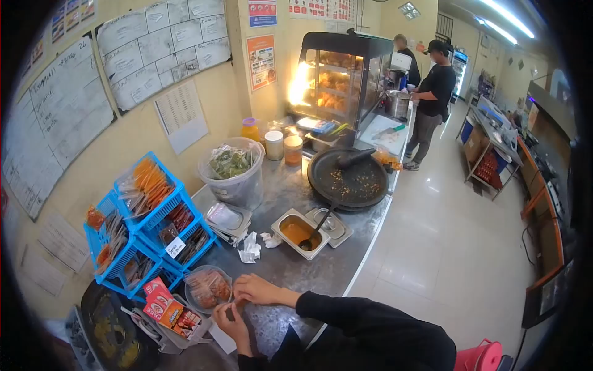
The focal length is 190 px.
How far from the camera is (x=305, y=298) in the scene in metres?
0.413

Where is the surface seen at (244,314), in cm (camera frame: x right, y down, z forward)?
(-15.6, 42.6, 50.3)

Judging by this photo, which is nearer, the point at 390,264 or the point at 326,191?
the point at 326,191

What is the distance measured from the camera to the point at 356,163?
2.925 feet

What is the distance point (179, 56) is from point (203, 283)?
848 mm

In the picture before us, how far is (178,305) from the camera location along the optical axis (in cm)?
42.9

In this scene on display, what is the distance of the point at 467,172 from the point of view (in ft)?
6.082

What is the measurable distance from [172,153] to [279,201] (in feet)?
1.751

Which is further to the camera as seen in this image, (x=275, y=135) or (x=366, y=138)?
(x=366, y=138)

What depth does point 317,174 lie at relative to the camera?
841 mm

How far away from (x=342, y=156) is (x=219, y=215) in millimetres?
608

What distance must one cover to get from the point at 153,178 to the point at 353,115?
952 mm

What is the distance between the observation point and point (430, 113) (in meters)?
1.473

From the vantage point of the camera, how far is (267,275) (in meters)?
0.603

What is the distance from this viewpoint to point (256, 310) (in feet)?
1.687

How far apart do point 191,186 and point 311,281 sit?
728 mm

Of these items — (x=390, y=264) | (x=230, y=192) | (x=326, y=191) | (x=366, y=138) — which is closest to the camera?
(x=230, y=192)

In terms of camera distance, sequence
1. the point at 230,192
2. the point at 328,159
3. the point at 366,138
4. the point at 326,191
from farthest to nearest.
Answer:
the point at 366,138 → the point at 328,159 → the point at 326,191 → the point at 230,192

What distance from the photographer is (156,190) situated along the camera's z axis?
1.414ft

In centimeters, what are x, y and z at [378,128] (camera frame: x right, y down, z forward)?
(58.8, -38.0, 117.3)

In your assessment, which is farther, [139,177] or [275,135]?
[275,135]

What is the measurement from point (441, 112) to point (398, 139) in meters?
1.092

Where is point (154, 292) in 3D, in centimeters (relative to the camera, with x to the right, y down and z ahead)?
(-43.2, 33.8, 40.6)
